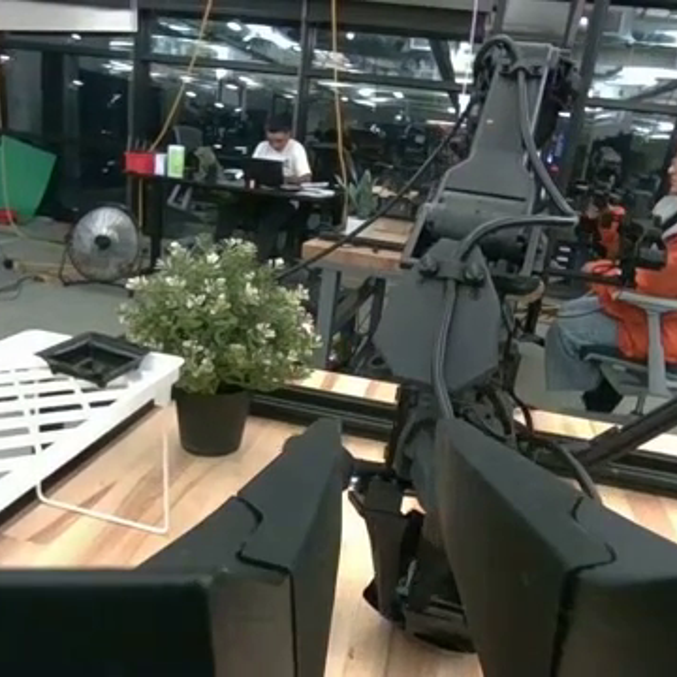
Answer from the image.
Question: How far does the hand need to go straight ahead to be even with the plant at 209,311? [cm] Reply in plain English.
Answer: 41.4 cm from the fingertips.

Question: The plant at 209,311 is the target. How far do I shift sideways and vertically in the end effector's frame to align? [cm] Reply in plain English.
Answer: It's 12.3 cm left and 9.9 cm down.

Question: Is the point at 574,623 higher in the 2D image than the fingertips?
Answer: No.

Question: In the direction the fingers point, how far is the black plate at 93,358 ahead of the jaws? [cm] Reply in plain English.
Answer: Roughly 30.5 cm.

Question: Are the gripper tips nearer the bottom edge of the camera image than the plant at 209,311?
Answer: Yes.

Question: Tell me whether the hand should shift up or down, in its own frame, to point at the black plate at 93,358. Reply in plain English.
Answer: You'd move down.

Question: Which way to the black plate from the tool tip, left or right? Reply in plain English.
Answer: Left, judging by the image.

